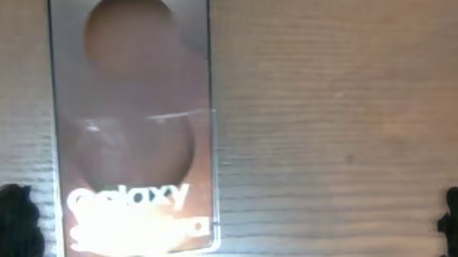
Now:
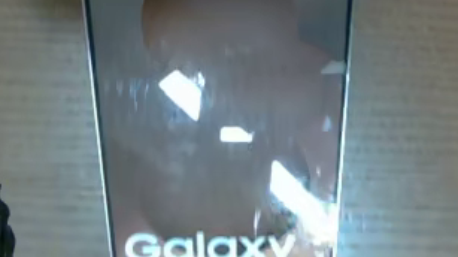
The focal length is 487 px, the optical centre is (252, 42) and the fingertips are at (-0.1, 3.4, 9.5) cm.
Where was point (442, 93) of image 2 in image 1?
[273, 82]
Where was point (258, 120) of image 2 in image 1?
[159, 102]
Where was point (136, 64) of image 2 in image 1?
[80, 67]
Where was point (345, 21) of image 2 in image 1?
[207, 33]
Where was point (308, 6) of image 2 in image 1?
[184, 25]
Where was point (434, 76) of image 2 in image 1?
[267, 71]
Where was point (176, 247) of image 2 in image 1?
[105, 197]
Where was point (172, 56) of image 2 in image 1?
[103, 61]
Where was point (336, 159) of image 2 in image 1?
[211, 128]
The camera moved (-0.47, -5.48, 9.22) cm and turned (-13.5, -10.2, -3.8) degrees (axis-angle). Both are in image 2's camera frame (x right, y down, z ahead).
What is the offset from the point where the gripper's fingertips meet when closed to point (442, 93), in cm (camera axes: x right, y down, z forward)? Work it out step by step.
Match in image 1: (273, 82)
Lens distortion: small
With the camera's turn undone = (273, 82) rotated by (13.5, 10.2, 3.8) degrees = (363, -30)
Parallax in y = -30 - 93 = -123 px
Pixels from centre = -30 - 42 = -72 px
Depth = (focal length * move down - pixels from centre * move ahead) / parallax = (487 * (-5.48) - (-72) * 9.22) / (-123) = (-2668.76 - (-663.84)) / (-123) = -2004.92 / (-123) = 16.3 cm
Right of the camera = (x - centre x) * depth / focal length = (442 - 252) * 16.3 / 487 = 6.4 cm
Down from the camera = (y - centre y) * depth / focal length = (93 - 42) * 16.3 / 487 = 1.7 cm
From the fingertips = (right, down, depth) - fingertips = (6.4, 1.7, 16.3) - (-0.1, 3.4, 9.5) = (6.5, -1.7, 6.8) cm
Between the fingers? no
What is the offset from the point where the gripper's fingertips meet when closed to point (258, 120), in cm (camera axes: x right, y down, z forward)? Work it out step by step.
Match in image 1: (159, 102)
Lens distortion: small
With the camera's turn undone = (159, 102) rotated by (13.5, 10.2, 3.8) degrees = (247, -17)
Parallax in y = -17 - 120 = -137 px
Pixels from centre = -17 - 42 = -59 px
Depth = (focal length * move down - pixels from centre * move ahead) / parallax = (487 * (-5.48) - (-59) * 9.22) / (-137) = (-2668.76 - (-543.98)) / (-137) = -2124.78 / (-137) = 15.5 cm
Right of the camera = (x - centre x) * depth / focal length = (258 - 252) * 15.5 / 487 = 0.2 cm
Down from the camera = (y - centre y) * depth / focal length = (120 - 42) * 15.5 / 487 = 2.5 cm
From the fingertips = (right, down, depth) - fingertips = (0.2, 2.5, 15.5) - (-0.1, 3.4, 9.5) = (0.3, -0.9, 6.0) cm
Between the fingers? no
